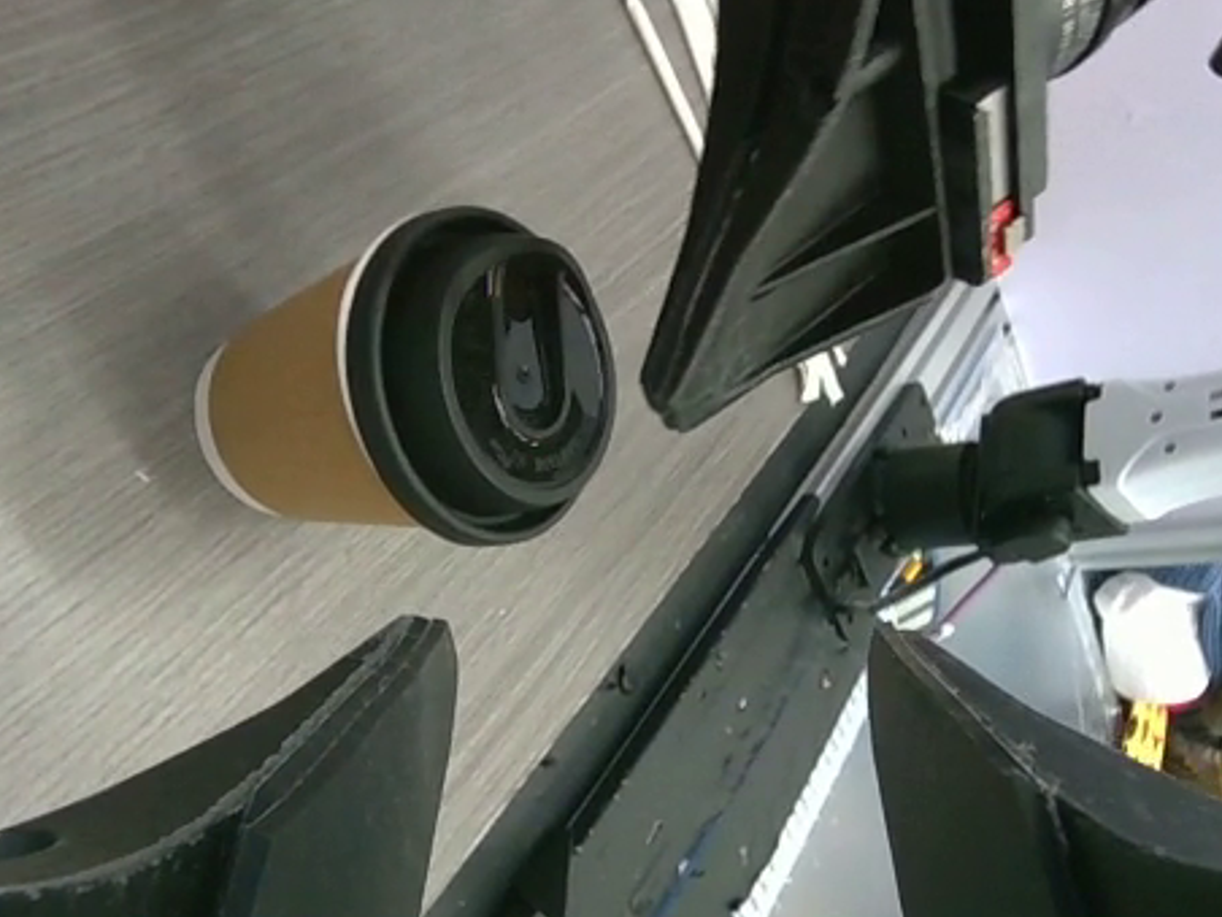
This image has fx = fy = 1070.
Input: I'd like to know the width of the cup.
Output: I'd estimate 10.8 centimetres.
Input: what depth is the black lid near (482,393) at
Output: The black lid near (482,393) sits about 26.1 centimetres away.
